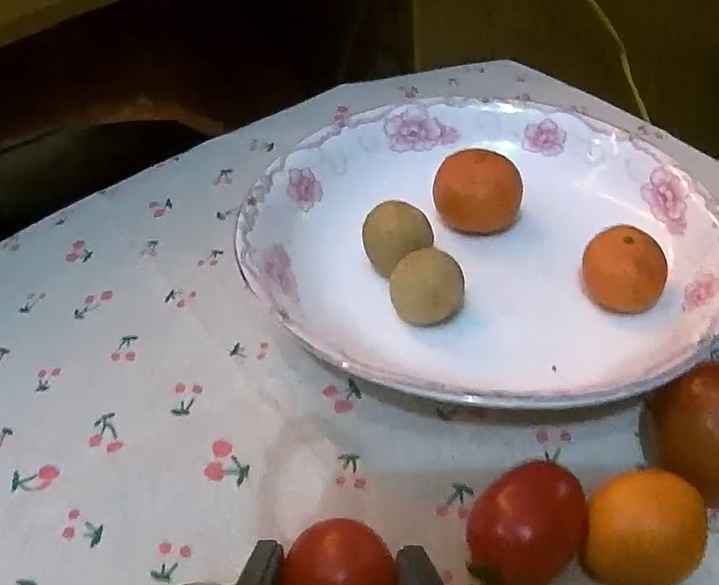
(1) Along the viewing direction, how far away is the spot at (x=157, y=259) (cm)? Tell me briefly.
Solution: It's 26.9cm away.
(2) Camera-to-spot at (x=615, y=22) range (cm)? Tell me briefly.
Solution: I'd estimate 44.4cm.
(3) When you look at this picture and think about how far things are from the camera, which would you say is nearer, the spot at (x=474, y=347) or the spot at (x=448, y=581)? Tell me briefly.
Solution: The spot at (x=448, y=581) sits closer.
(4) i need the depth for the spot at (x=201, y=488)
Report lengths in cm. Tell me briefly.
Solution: Roughly 18.0cm.
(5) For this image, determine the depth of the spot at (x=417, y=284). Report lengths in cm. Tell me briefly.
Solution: About 20.7cm from the camera.
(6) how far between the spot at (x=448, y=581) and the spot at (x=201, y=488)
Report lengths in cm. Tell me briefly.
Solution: They're about 7.7cm apart.
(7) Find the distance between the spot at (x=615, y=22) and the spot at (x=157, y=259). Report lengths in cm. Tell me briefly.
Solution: About 38.8cm, straight-line.
